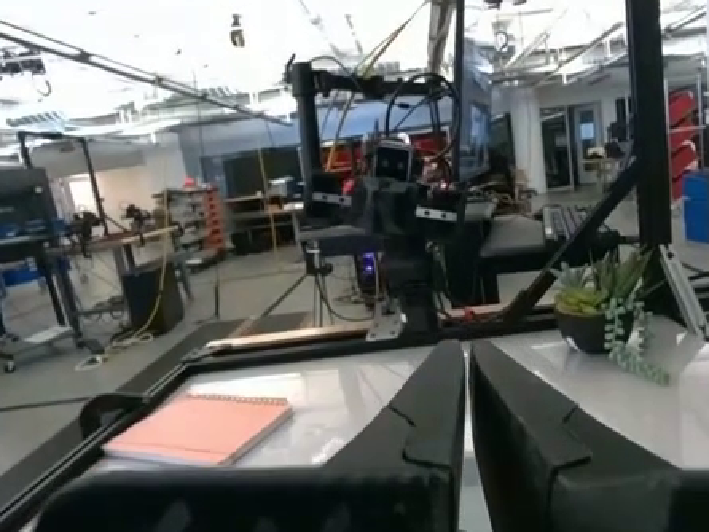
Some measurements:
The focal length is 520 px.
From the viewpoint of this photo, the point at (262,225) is 16.1 ft away.
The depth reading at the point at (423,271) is 2.4 ft.
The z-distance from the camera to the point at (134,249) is 14.4 ft.
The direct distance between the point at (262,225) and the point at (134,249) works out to 3.5 ft.
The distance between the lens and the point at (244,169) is 15.9 ft.
